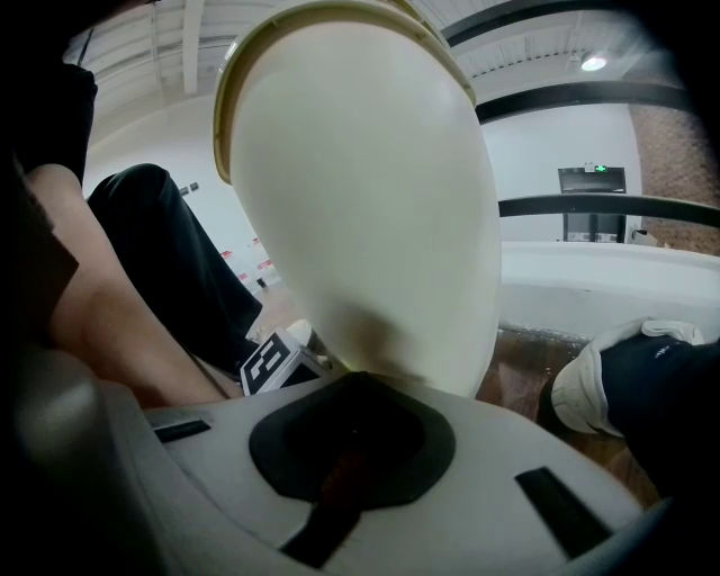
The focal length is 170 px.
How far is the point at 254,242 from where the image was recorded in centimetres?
206.1

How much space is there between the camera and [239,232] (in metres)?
1.974

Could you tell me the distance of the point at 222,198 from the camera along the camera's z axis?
5.871ft

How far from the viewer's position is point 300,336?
0.568 m

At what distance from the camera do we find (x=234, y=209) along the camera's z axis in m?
1.906

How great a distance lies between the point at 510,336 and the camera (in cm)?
32.0
